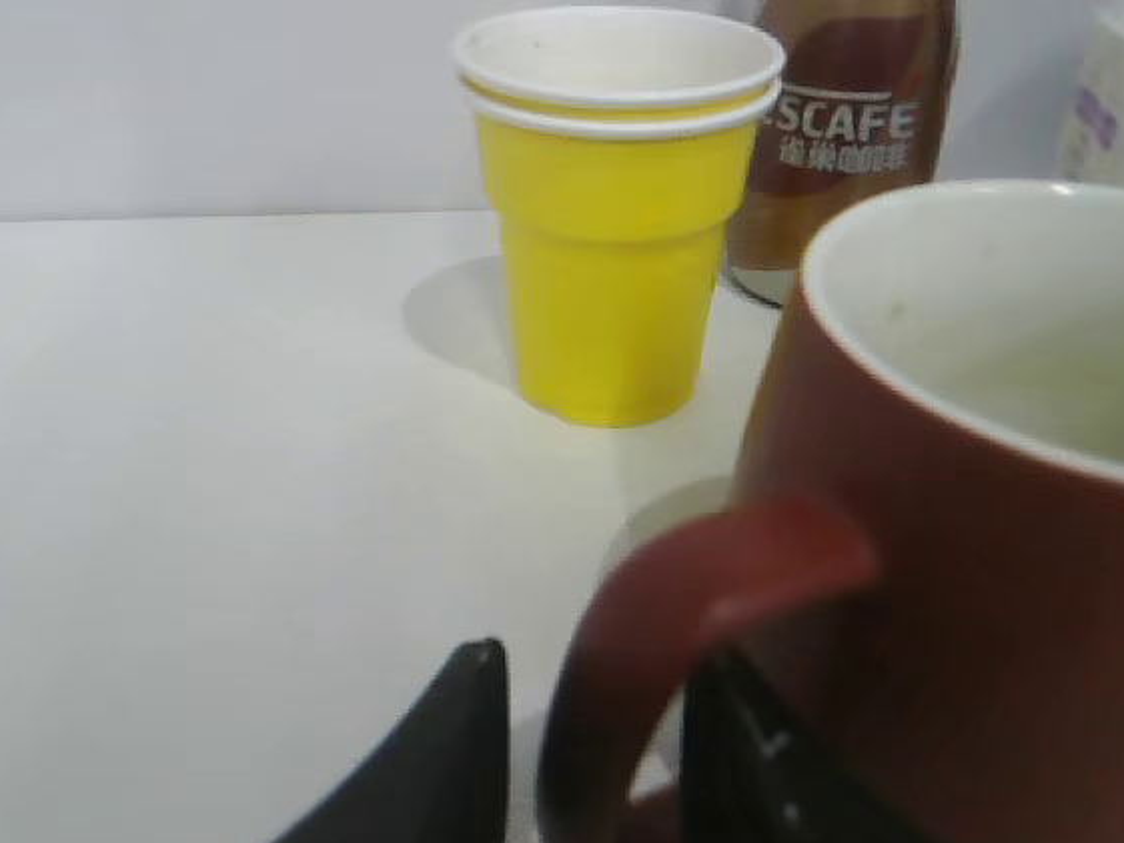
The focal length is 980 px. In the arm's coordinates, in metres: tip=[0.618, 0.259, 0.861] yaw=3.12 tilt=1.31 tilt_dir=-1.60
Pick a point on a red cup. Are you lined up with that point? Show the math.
Red cup: pixel (972, 603)
Spot straight below the gripper: (593, 738)
Gap right in the picture ≈ 0.038 m
Gap up in the picture ≈ -0.002 m
Picture right, in the arm's axes = (cos(yaw), sin(yaw)) = (cos(3.12), sin(3.12)) = (-1.000, 0.022)
Picture up, in the arm's axes = (-sin(yaw), cos(yaw)) = (-0.022, -1.000)
Move = gap right * picture right + gap up * picture up = 0.038 * (-1.000, 0.022) + (-0.002) * (-0.022, -1.000) = (-0.038, 0.003) m
Target = tip + move = (0.618, 0.259) + (-0.038, 0.003) = (0.580, 0.262) m
Length of the move = sqrt((-0.038)^2 + 0.003^2) = 0.038 m
Lined up (within 0.02 m)? 0.038 >= 0.02, so no
